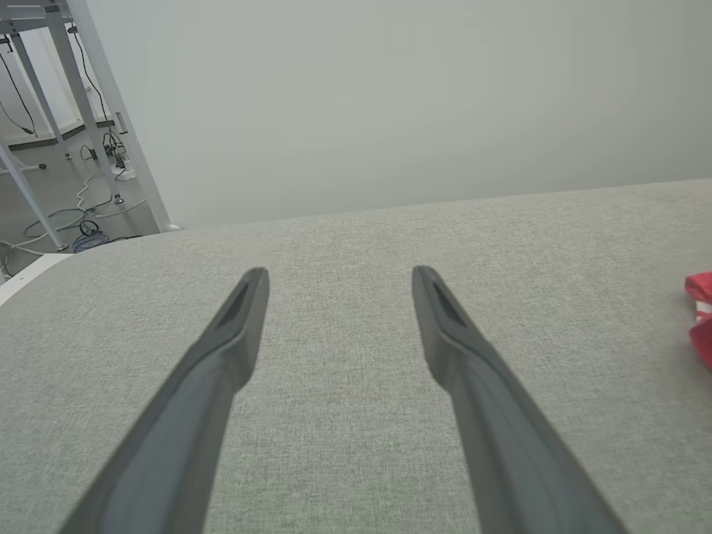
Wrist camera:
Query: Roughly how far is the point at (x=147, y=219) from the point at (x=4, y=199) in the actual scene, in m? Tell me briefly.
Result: Looks like 1.024 m.
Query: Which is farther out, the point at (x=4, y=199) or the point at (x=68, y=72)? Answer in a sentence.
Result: The more distant is the point at (x=4, y=199).
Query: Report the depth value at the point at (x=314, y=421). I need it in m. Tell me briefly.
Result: About 0.197 m.
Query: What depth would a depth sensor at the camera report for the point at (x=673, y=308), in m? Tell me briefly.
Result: About 0.244 m.
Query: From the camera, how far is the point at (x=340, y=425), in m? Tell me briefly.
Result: Looks like 0.195 m.
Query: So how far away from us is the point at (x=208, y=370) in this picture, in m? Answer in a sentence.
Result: I'd estimate 0.069 m.
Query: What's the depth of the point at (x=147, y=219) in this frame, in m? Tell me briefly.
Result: 1.281 m from the camera.
